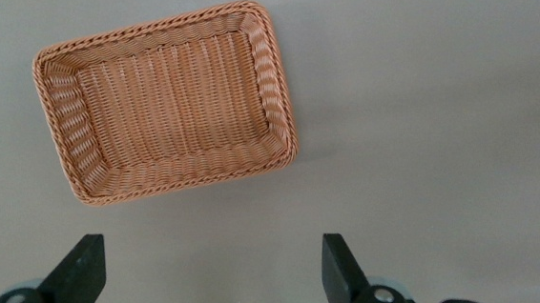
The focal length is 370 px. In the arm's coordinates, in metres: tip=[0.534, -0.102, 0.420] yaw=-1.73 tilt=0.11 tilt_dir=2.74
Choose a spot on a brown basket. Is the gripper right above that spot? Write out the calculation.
Brown basket: pixel (172, 103)
Where the gripper would land: (238, 89)
Error right in the image ~ -0.104 m
Error up in the image ~ -0.021 m
Image right, in the arm's axes = (cos(yaw), sin(yaw)) = (cos(-1.73), sin(-1.73)) = (-0.159, -0.987)
Image up, in the arm's axes = (-sin(yaw), cos(yaw)) = (0.987, -0.159)
Move = error right * image right + error up * image up = -0.104 * (-0.159, -0.987) + (-0.021) * (0.987, -0.159) = (-0.004, 0.106) m
Goal = tip + move = (0.534, -0.102) + (-0.004, 0.106) = (0.530, 0.004) m
Distance to move = sqrt((-0.004)**2 + 0.106**2) = 0.106 m
Lined up (within 0.02 m)? 0.106 >= 0.02, so no
